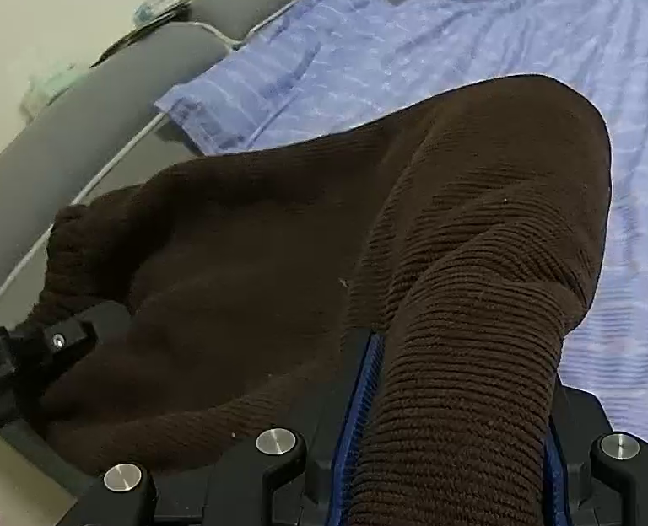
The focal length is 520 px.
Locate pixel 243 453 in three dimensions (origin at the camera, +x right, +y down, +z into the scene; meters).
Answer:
(-0.014, 0.031, 0.080)

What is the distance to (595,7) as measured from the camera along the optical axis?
95.5 centimetres

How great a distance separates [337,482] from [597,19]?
113.3cm

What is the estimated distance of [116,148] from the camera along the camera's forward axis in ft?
3.109

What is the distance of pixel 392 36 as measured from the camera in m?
0.982

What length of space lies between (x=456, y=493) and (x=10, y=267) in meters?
0.908

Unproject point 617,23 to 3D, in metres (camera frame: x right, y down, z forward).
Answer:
(0.573, -0.482, 0.844)

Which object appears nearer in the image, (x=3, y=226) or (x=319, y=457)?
(x=319, y=457)

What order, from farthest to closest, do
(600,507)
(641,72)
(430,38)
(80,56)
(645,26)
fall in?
(80,56), (430,38), (645,26), (641,72), (600,507)

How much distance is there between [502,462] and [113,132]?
101.7 centimetres

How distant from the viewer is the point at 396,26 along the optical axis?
3.299 ft

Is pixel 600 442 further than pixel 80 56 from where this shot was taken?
No

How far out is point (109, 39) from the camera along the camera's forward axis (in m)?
1.175

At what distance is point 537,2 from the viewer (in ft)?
3.663

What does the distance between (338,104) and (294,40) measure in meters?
0.333

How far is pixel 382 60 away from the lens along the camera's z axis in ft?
3.067

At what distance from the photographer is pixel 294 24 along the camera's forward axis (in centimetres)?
113.2

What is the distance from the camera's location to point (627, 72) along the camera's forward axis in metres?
0.695

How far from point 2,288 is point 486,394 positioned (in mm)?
904

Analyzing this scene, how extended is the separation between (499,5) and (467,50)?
0.959 ft

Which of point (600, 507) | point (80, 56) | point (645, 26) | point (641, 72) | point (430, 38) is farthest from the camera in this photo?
point (80, 56)

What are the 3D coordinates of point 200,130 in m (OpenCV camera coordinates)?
(-0.248, -0.249, 0.977)

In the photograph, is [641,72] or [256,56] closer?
[641,72]
